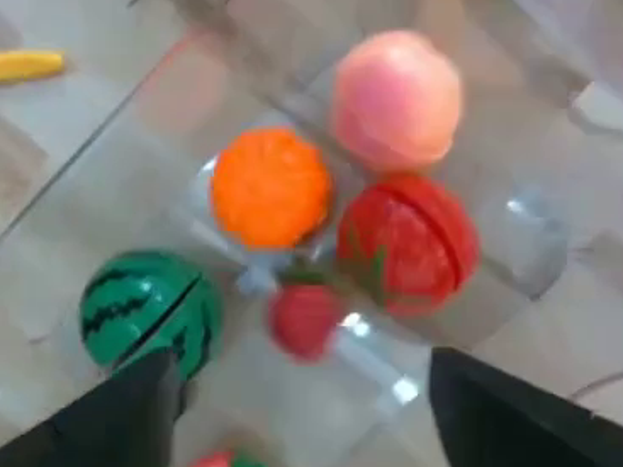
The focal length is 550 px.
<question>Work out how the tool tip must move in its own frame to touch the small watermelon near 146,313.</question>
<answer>left: 2.3 inches, down: 1.4 inches and forward: 4.1 inches</answer>
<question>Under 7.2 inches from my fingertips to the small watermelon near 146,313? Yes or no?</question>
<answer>yes</answer>
